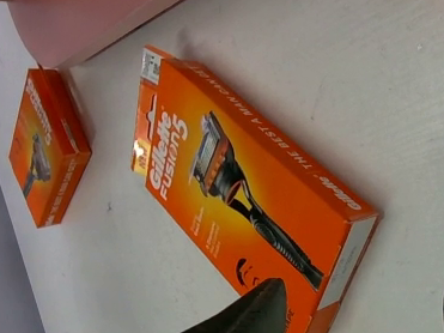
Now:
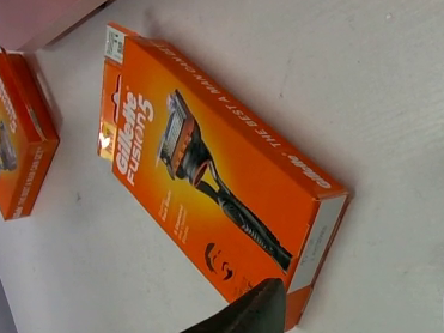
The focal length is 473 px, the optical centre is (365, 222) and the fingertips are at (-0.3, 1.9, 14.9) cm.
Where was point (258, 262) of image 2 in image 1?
[289, 279]
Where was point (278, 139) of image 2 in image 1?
[309, 161]
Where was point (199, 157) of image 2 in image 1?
[232, 176]
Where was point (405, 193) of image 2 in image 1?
[433, 216]
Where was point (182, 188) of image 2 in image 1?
[215, 205]
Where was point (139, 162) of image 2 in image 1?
[172, 178]
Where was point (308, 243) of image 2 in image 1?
[338, 263]
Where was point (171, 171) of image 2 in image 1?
[204, 189]
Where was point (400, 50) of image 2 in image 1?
[431, 80]
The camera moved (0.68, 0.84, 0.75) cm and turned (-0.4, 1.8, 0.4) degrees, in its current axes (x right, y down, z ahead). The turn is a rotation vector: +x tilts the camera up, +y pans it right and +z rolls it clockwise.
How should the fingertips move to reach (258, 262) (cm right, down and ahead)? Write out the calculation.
Same point in image 1: (289, 279)
Lens distortion: small
Corrected for the turn = (289, 279) rotated by (0.4, -1.8, -0.4) degrees = (274, 277)
Disparity in x = 274 - 258 = 16 px
Pixels from centre = 274 - 365 = -91 px
Depth = (focal length * move right - pixels from centre * move ahead) / disparity = (473 * 0.68 - (-91) * 0.75) / 16 = (321.64 - (-68.25)) / 16 = 389.89 / 16 = 24.4 cm
Right of the camera = (x - centre x) * depth / focal length = (258 - 365) * 24.4 / 473 = -5.5 cm
Down from the camera = (y - centre y) * depth / focal length = (262 - 222) * 24.4 / 473 = 2.1 cm
From the fingertips = (right, down, depth) - fingertips = (-5.5, 2.1, 24.4) - (-0.3, 1.9, 14.9) = (-5.2, 0.2, 9.5) cm
Would closing now pinch that exact spot? no
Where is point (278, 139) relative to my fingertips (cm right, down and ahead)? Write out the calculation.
Same point in image 1: (309, 161)
Lens distortion: small
Corrected for the turn = (309, 161) rotated by (0.4, -1.8, -0.4) degrees = (293, 158)
Disparity in y = 158 - 139 = 19 px
Pixels from centre = 158 - 222 = -64 px
Depth = (focal length * move down - pixels from centre * move ahead) / disparity = (473 * 0.84 - (-64) * 0.75) / 19 = (397.32 - (-48)) / 19 = 445.32 / 19 = 23.4 cm
Right of the camera = (x - centre x) * depth / focal length = (278 - 365) * 23.4 / 473 = -4.3 cm
Down from the camera = (y - centre y) * depth / focal length = (139 - 222) * 23.4 / 473 = -4.1 cm
From the fingertips = (right, down, depth) - fingertips = (-4.3, -4.1, 23.4) - (-0.3, 1.9, 14.9) = (-4.0, -6.0, 8.5) cm
Would closing now pinch that exact spot? no
